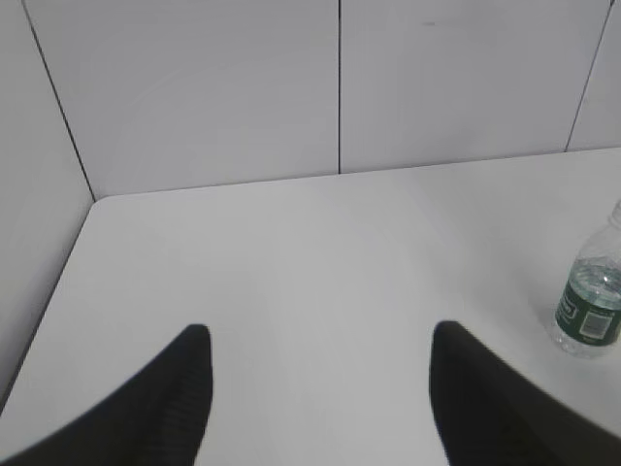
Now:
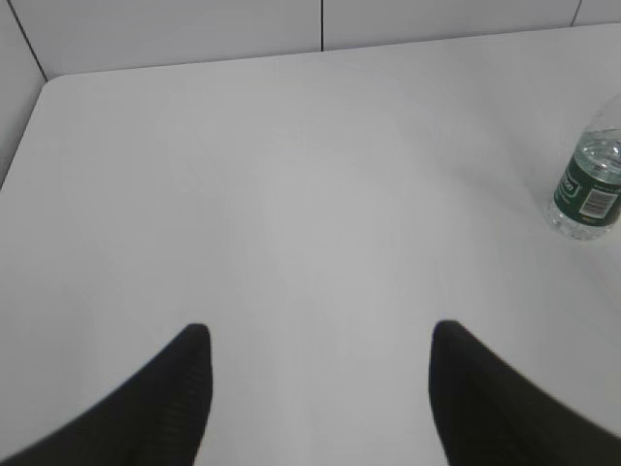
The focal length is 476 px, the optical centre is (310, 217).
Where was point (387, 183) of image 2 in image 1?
[400, 298]
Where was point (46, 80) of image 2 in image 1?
[94, 200]
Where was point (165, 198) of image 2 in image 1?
[196, 311]
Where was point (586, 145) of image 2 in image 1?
[579, 270]
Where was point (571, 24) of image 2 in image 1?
[565, 149]
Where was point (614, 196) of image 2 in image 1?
[609, 319]
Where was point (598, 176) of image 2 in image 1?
[592, 300]
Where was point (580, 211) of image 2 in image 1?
[580, 331]
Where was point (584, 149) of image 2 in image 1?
[578, 275]
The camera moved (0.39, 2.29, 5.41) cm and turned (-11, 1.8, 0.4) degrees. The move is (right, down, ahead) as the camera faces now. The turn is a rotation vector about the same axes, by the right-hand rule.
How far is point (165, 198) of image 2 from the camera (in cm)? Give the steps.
Match in image 1: (196, 311)
Lens distortion: small
With the camera's turn undone = (196, 311) rotated by (11, -1.8, -0.4) degrees = (183, 220)
Parallax in y = 220 - 198 = 22 px
Pixels from centre = 220 - 217 = 3 px
Depth = (focal length * move down - pixels from centre * move ahead) / parallax = (476 * 2.29 - 3 * 5.41) / 22 = (1090.04 - 16.23) / 22 = 1073.81 / 22 = 48.8 cm
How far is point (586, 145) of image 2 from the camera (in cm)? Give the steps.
Match in image 1: (579, 270)
Lens distortion: small
With the camera's turn undone = (579, 270) rotated by (11, -1.8, -0.4) degrees = (559, 176)
Parallax in y = 176 - 145 = 31 px
Pixels from centre = 176 - 217 = -41 px
Depth = (focal length * move down - pixels from centre * move ahead) / parallax = (476 * 2.29 - (-41) * 5.41) / 31 = (1090.04 - (-221.81)) / 31 = 1311.85 / 31 = 42.3 cm
